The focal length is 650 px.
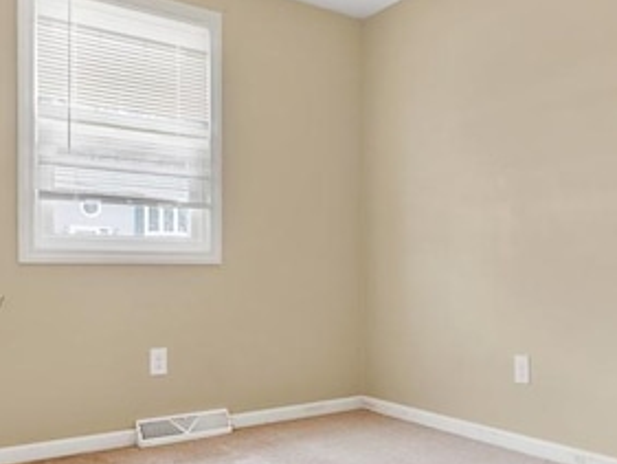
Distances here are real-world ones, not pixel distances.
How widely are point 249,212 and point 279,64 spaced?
844 mm

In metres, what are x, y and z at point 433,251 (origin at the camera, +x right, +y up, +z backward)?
(0.68, -0.11, -3.43)

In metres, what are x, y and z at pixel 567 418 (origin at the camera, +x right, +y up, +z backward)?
(1.11, -0.80, -2.62)

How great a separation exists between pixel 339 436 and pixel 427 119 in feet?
5.66

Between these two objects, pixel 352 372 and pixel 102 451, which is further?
pixel 352 372

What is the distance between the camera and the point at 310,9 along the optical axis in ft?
12.6

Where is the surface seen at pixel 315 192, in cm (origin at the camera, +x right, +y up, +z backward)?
(5, 22, -378)

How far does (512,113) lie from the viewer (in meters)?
3.01

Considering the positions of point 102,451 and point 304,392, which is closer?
point 102,451

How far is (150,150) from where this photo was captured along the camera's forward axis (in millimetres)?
3296

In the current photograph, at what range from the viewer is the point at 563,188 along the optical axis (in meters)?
2.75

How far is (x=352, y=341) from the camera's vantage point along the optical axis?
3.85 metres

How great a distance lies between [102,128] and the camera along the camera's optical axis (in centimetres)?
318

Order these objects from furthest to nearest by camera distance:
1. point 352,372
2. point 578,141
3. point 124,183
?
1. point 352,372
2. point 124,183
3. point 578,141

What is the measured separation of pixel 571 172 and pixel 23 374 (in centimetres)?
251

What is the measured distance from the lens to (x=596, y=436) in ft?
8.22

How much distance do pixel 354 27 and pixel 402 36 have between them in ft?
1.33

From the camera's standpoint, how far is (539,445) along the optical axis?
8.95 feet

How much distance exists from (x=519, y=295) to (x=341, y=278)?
3.97 ft

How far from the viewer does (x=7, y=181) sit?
115 inches

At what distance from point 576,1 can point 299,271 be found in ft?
6.32

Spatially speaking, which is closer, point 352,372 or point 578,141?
point 578,141

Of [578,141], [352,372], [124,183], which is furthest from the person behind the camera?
[352,372]
